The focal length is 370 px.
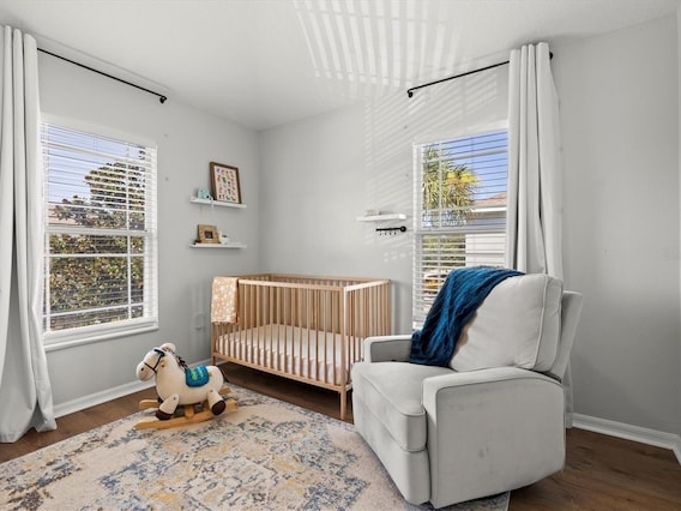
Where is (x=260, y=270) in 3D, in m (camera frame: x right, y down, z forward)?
(-0.85, 0.16, 3.92)

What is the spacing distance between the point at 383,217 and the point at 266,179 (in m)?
1.52

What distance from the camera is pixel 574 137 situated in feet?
7.76

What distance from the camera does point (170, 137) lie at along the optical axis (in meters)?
3.07

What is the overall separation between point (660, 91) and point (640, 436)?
1.93 metres

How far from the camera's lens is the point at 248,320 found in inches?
120

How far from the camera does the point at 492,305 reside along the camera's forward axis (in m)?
1.93

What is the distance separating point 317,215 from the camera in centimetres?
351

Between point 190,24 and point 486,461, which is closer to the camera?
point 486,461

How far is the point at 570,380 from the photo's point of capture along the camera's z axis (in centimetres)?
231

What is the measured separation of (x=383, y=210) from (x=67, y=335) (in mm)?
2476

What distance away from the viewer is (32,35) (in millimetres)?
2158

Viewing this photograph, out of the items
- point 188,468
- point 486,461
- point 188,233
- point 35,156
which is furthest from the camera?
point 188,233

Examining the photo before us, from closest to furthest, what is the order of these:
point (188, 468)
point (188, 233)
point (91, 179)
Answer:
1. point (188, 468)
2. point (91, 179)
3. point (188, 233)

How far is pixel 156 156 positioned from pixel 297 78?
1.30 meters

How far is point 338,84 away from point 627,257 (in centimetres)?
222

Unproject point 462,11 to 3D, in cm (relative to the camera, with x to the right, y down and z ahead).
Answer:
(65, -132, 204)

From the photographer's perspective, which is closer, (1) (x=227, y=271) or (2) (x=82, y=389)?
(2) (x=82, y=389)

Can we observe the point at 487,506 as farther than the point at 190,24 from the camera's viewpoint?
No

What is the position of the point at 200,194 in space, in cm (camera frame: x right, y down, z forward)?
(-124, -54, 326)

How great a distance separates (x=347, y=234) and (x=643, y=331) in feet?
6.89

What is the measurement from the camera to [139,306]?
2.92 meters

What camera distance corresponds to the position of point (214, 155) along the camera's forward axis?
3446 millimetres
